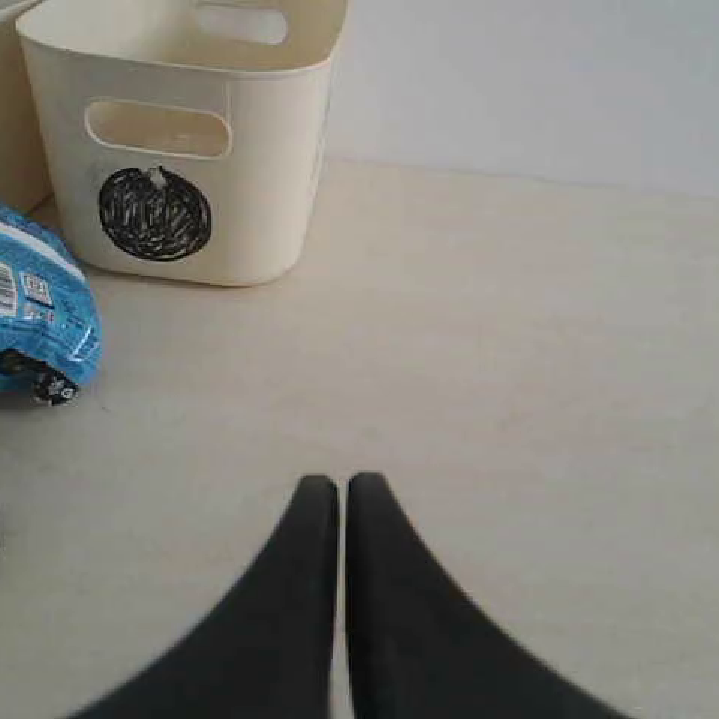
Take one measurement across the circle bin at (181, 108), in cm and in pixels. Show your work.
True span ~ 16.3 cm
Edges: (45, 143), (322, 143)
Span in the image = 322 - 45 = 277 px
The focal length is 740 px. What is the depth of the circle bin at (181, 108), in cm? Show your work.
Distance from the camera = focal length * true span / span in the image = 740 * 16.3 / 277 = 43.5 cm
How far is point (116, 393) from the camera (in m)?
0.391
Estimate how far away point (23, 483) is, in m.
0.337
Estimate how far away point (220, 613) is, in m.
0.077
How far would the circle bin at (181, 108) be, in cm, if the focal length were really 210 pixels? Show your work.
Distance from the camera = focal length * true span / span in the image = 210 * 16.3 / 277 = 12.4 cm
